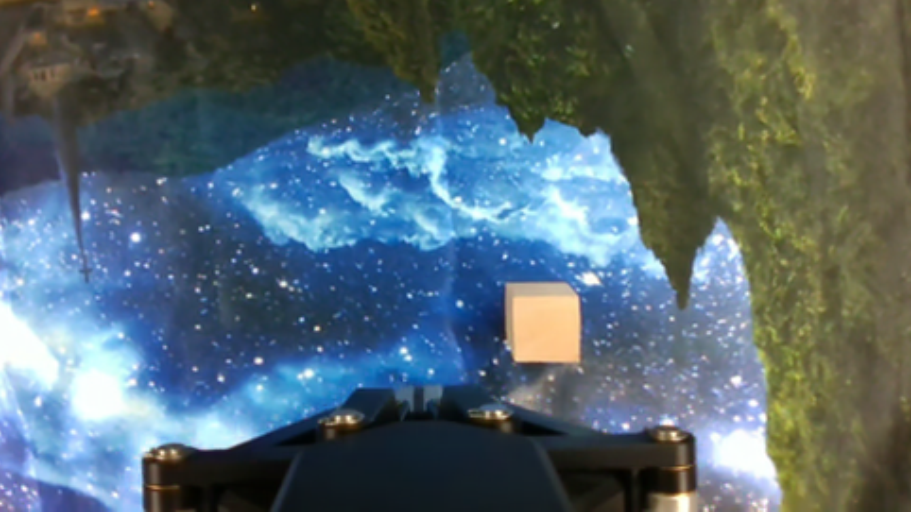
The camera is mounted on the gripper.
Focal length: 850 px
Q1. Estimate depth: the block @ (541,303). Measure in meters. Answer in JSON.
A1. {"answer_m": 0.373}

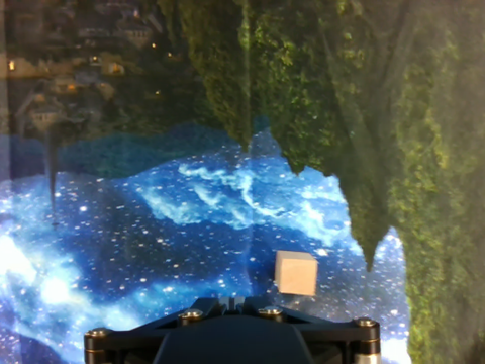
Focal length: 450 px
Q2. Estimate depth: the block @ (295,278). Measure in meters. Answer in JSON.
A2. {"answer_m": 0.378}

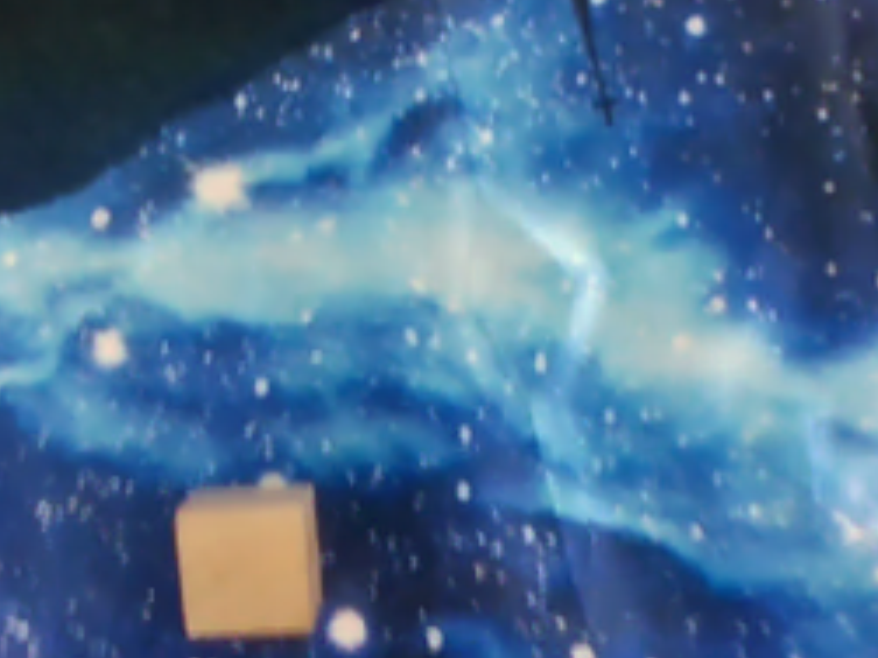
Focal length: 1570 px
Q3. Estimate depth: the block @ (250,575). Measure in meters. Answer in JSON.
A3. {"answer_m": 0.373}

